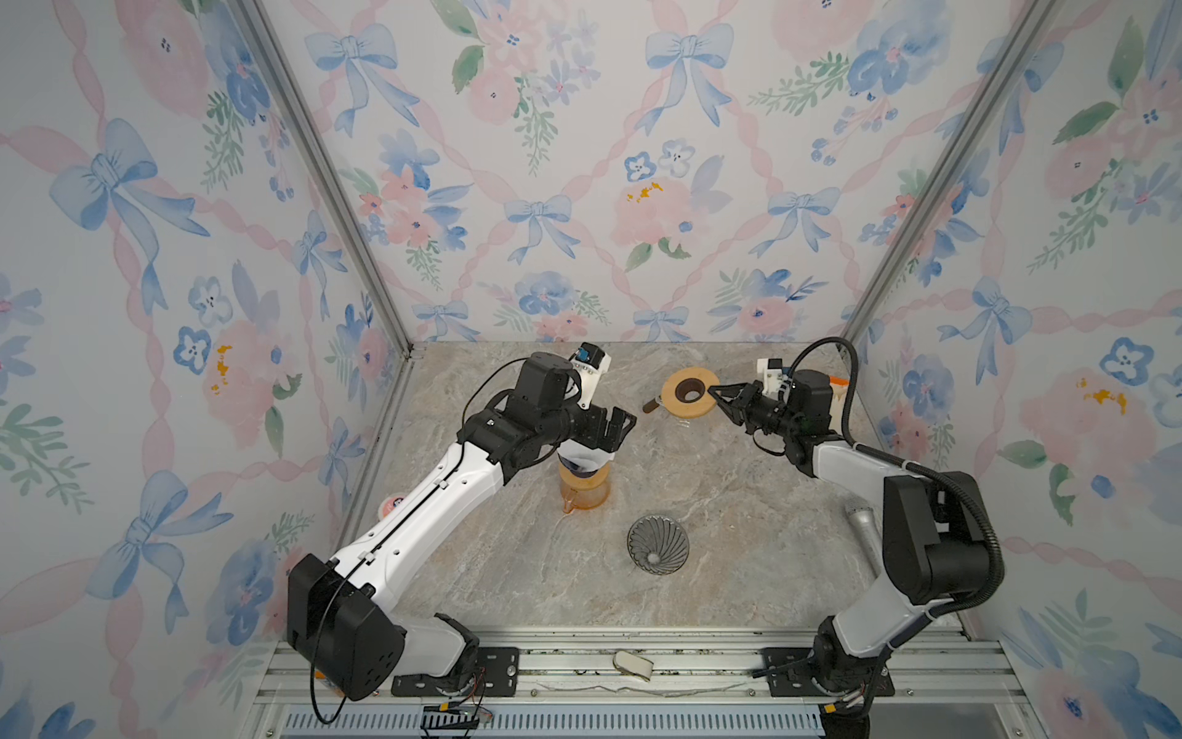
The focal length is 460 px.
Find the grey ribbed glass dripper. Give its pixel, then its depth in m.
(658, 544), 0.858 m
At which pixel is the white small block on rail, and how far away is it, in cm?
(630, 663), 74.1 cm
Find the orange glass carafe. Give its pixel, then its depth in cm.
(580, 489), 87.0 cm
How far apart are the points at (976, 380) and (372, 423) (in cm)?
128.1
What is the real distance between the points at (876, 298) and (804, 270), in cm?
18.9
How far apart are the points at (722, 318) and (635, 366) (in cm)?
26.3
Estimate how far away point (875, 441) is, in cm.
105.1
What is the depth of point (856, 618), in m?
0.619
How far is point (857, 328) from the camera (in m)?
1.198
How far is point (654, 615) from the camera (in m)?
0.815
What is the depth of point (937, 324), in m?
0.934
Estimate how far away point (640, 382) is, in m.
1.157
